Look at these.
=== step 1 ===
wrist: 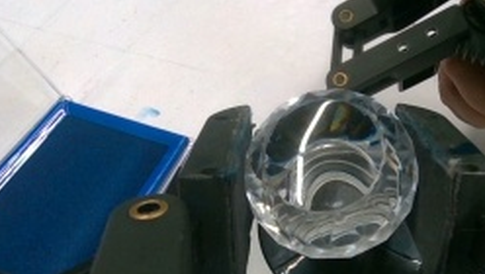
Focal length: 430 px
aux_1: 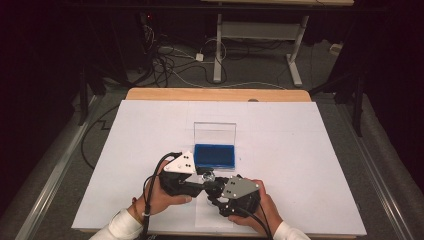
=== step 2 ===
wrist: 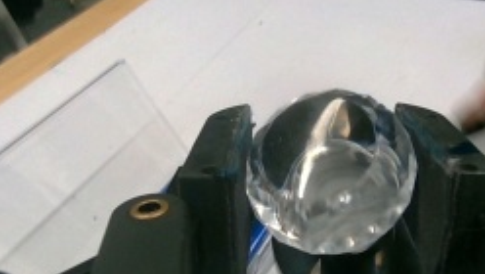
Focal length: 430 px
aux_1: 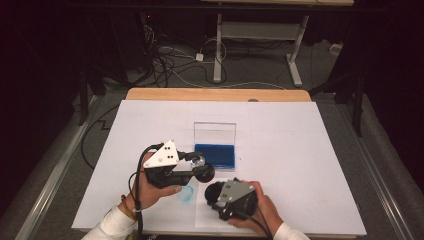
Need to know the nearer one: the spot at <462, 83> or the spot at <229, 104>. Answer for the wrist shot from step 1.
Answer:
The spot at <462, 83>.
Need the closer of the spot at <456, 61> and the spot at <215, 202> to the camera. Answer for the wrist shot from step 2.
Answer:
That would be the spot at <215, 202>.
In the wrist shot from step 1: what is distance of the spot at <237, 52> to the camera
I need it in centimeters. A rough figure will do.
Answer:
Its depth is about 31 centimeters.
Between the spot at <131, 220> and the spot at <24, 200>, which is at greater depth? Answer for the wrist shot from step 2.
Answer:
I think the spot at <24, 200>.
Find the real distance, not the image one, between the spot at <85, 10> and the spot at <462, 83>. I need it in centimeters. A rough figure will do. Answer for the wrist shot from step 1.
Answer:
29 centimeters or so.
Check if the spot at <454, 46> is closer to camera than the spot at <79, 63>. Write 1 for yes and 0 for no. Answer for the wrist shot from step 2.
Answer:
1
